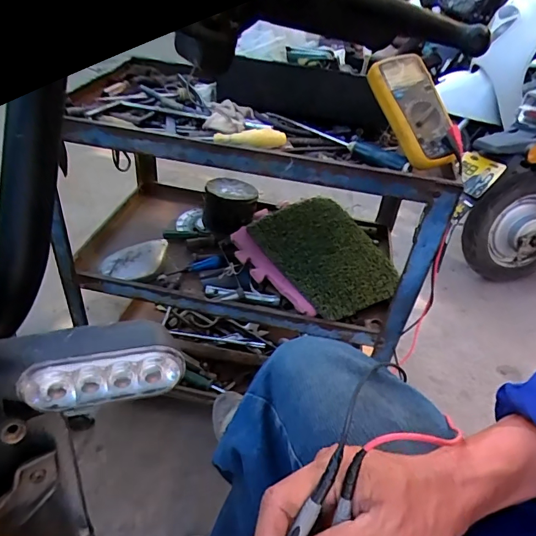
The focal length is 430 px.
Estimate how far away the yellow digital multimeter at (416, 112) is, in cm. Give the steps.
Endpoints: (389, 58), (439, 167)
True span ≈ 17.9 cm
Span in pixels = √((439 − 389)² + (167 − 58)²) = 120 px
Depth = focal length × true span ÷ span in pixels = 430 × 17.9 ÷ 120 = 64.1 cm
